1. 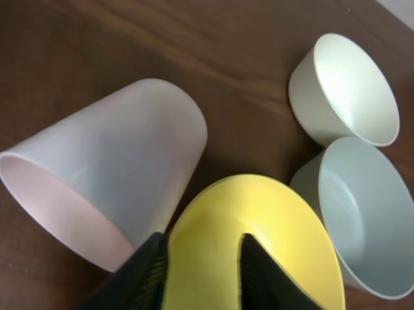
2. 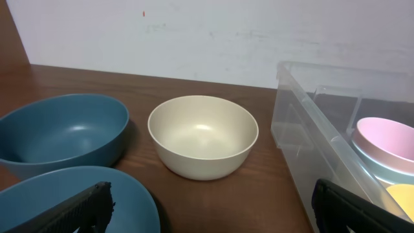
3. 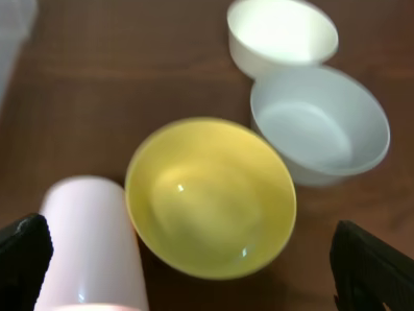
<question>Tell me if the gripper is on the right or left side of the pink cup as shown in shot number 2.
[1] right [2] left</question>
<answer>[2]</answer>
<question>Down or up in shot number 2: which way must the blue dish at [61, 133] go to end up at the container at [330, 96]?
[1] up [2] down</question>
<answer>[1]</answer>
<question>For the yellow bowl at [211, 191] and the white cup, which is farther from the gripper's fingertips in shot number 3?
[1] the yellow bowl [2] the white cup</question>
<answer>[2]</answer>
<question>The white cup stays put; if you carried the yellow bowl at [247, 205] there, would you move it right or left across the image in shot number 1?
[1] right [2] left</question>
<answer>[1]</answer>
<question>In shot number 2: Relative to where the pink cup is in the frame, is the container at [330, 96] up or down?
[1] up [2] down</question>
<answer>[1]</answer>
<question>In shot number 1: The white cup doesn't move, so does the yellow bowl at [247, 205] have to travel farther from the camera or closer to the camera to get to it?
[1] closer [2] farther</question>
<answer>[2]</answer>
